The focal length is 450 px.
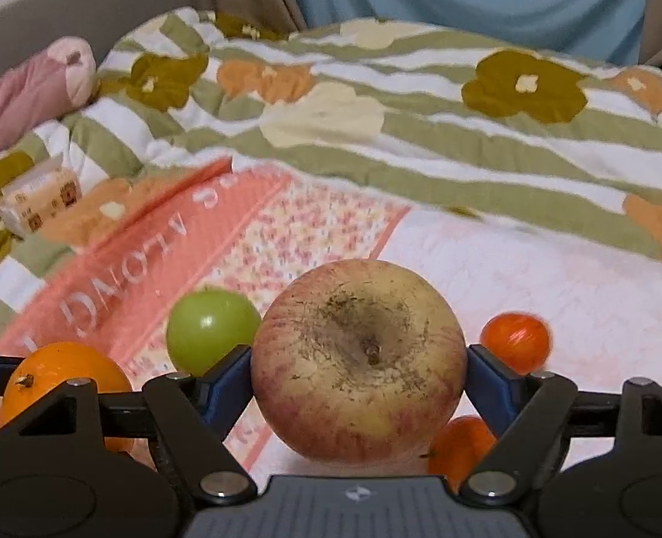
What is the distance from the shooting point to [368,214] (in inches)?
13.61

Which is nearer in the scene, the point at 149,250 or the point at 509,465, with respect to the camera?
the point at 509,465

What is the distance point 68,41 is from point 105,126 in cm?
25.9

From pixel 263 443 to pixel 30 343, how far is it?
152 millimetres

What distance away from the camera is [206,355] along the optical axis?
0.731 ft

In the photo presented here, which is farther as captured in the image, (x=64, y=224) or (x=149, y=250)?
(x=64, y=224)

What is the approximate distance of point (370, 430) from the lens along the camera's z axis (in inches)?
4.44

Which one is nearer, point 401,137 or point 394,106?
point 401,137

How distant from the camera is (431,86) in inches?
34.32

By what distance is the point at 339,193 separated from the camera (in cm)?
37.2

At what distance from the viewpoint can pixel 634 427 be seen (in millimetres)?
64

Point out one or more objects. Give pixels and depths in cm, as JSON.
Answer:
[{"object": "apple", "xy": [359, 357], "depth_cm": 11.9}, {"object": "bed", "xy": [564, 260], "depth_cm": 28.3}]

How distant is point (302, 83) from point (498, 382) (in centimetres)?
93.4

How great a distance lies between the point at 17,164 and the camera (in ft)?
2.357

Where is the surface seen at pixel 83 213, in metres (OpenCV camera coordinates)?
(-0.431, -0.092, 0.705)

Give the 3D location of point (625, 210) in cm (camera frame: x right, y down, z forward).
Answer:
(42.6, -8.2, 55.8)

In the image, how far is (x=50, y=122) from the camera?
0.803m

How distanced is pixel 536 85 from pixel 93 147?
891 millimetres
